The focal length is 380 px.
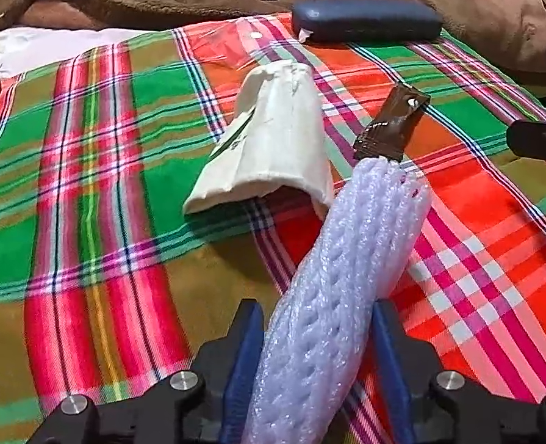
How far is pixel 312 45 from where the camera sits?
0.910ft

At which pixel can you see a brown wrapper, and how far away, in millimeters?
[393, 132], 194 millimeters

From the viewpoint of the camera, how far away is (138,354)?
0.407ft

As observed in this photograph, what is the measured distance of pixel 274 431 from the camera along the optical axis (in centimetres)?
8.5

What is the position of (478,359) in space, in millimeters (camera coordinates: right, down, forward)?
(76, 53, 120)

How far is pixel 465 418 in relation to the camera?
0.196ft

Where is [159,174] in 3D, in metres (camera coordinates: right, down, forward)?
(-0.057, -0.023, 0.181)

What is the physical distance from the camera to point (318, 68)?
250 mm

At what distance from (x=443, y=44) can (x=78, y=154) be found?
1.031ft

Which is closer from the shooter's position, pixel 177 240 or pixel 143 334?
pixel 143 334

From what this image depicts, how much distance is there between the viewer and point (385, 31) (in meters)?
0.286

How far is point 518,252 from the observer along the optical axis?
0.491ft

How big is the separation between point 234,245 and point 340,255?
5.5 centimetres

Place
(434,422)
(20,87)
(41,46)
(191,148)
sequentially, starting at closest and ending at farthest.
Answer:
1. (434,422)
2. (191,148)
3. (20,87)
4. (41,46)

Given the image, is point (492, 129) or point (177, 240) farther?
point (492, 129)

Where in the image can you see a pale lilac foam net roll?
[354, 260]

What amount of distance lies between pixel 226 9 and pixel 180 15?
64 millimetres

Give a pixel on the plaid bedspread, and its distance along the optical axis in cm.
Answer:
(79, 272), 14.5 cm

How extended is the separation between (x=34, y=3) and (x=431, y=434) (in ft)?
2.636

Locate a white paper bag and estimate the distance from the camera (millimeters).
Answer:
(274, 138), 141 millimeters

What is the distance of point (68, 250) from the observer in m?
0.152
